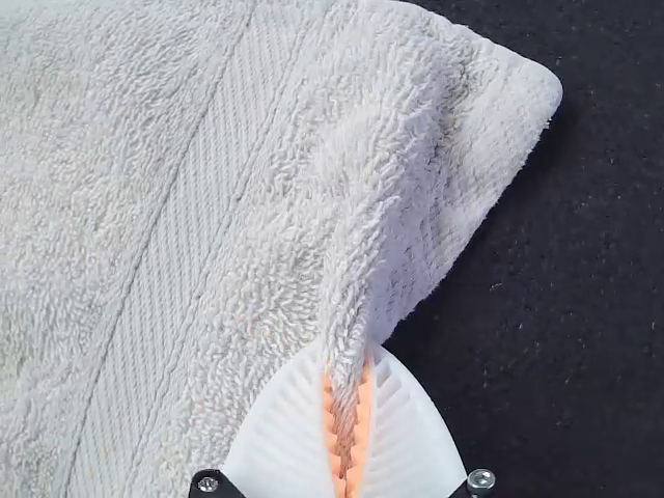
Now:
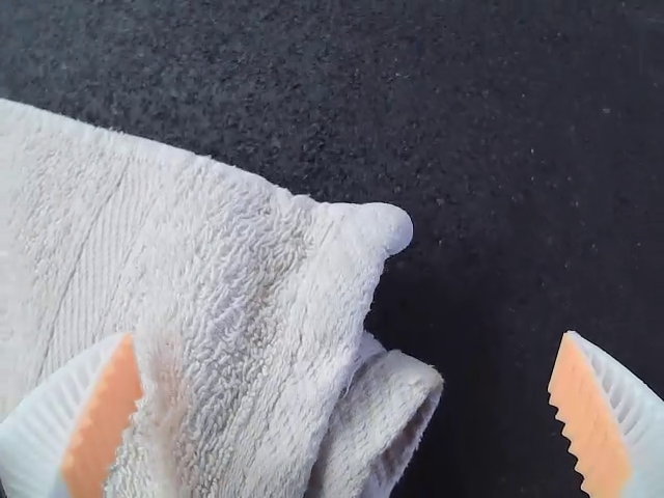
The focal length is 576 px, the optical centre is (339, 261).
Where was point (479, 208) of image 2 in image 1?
out of view
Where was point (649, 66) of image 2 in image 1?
out of view
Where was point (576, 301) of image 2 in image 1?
out of view
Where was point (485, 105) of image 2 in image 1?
out of view
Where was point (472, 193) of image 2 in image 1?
out of view
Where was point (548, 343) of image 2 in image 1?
out of view
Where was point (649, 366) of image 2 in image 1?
out of view
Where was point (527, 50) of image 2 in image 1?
out of view
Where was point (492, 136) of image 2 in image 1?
out of view
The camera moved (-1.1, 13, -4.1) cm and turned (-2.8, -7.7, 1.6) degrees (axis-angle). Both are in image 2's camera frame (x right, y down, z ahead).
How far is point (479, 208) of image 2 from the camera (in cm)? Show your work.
Same point in image 1: out of view, so can't triangulate
Depth by eye: about 14.2 cm
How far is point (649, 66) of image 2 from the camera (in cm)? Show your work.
Same point in image 1: out of view, so can't triangulate
Depth by eye: about 13.6 cm
